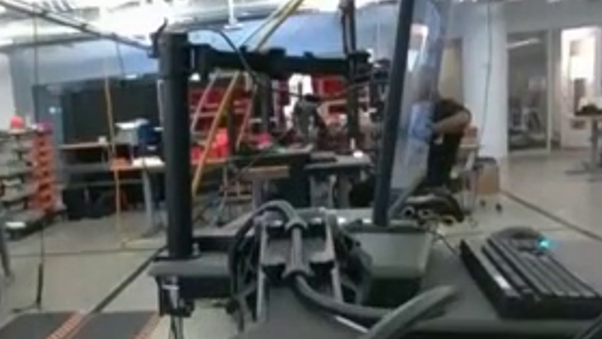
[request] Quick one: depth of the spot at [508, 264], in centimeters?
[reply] 137.6
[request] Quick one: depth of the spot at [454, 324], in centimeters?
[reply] 118.1
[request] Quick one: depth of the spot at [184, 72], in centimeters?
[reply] 123.6
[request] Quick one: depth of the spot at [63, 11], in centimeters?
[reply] 547.2
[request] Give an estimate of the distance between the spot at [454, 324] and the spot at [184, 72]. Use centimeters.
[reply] 61.9
